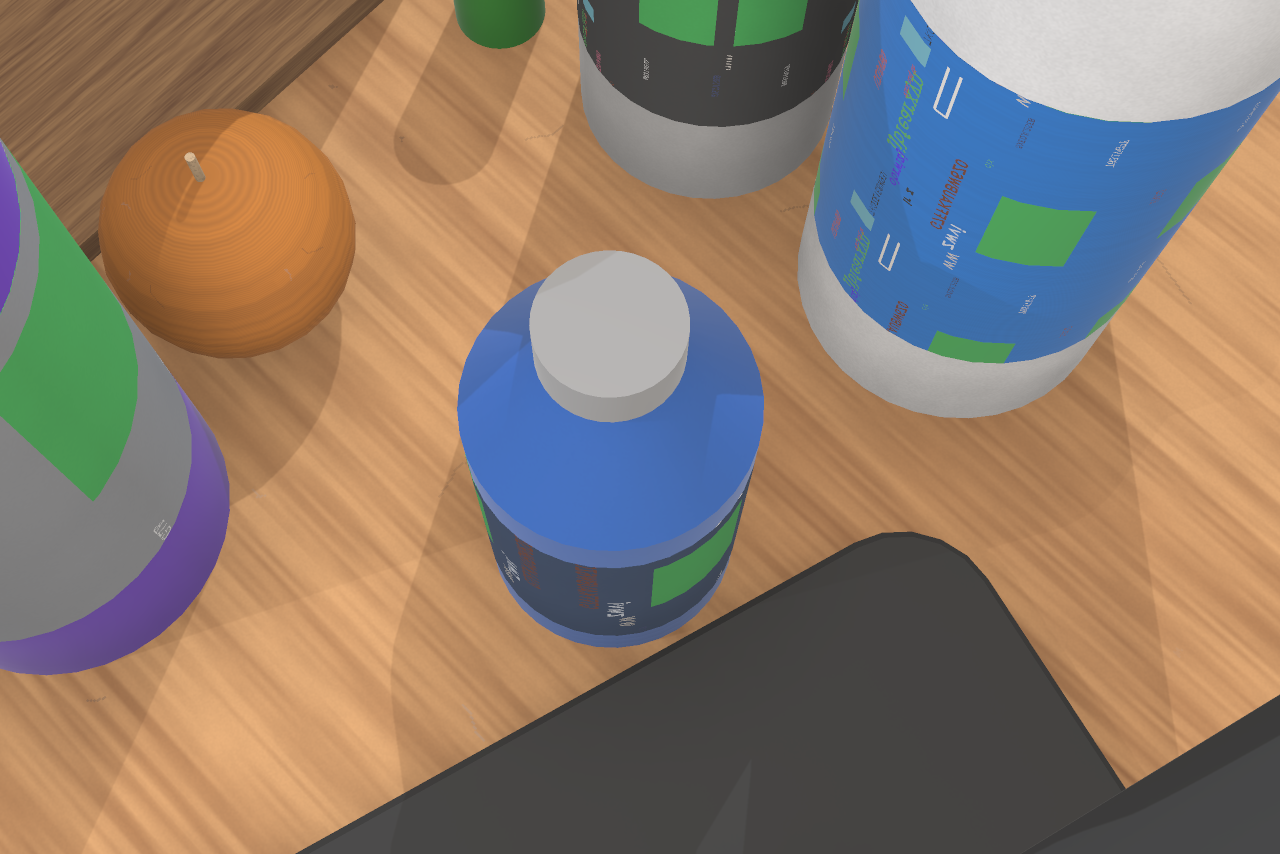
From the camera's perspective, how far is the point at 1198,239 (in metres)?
0.446

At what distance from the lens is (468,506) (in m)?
0.416

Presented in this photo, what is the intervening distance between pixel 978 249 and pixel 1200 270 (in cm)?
13.8

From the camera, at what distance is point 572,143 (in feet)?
1.492

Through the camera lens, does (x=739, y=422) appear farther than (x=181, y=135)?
No

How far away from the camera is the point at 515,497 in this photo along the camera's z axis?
0.313m

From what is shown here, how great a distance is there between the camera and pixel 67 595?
0.348m

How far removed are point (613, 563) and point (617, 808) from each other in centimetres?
8.6

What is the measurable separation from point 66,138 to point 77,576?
15.8 centimetres

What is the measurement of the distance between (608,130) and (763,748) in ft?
0.588

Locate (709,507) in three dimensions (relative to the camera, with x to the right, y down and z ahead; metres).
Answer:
(0.014, 0.017, 0.316)

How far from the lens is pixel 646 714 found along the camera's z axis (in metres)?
0.387

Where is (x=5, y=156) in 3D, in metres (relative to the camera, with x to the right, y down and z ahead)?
(-0.113, -0.048, 0.274)

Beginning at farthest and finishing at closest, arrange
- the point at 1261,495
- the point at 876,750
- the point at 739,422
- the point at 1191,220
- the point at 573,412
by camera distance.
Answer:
the point at 1191,220 → the point at 1261,495 → the point at 876,750 → the point at 739,422 → the point at 573,412

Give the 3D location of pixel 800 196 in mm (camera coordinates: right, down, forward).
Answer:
(47, -68, 450)

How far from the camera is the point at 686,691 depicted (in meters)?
0.389

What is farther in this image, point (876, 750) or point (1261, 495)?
point (1261, 495)

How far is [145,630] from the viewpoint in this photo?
1.292 feet

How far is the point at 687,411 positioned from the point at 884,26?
86 mm

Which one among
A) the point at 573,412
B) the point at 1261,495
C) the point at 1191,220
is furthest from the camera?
the point at 1191,220

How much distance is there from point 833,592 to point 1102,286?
10.4 cm

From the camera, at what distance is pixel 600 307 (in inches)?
11.30

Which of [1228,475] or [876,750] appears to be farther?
[1228,475]
